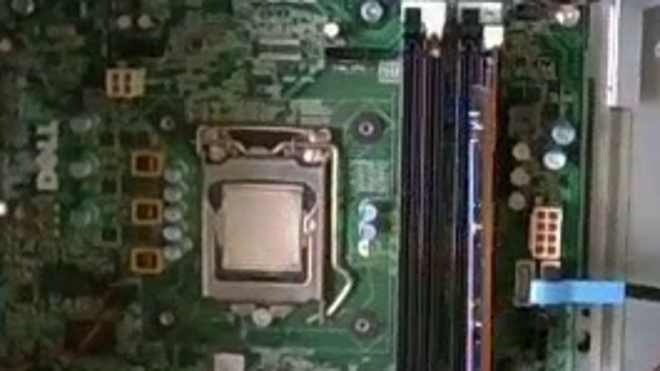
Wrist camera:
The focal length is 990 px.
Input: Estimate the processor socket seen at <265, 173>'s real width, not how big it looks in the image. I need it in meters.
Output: 0.046 m
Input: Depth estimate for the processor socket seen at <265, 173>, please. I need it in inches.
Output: 14.4 in
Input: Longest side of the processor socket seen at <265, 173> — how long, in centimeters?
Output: 6.5 cm
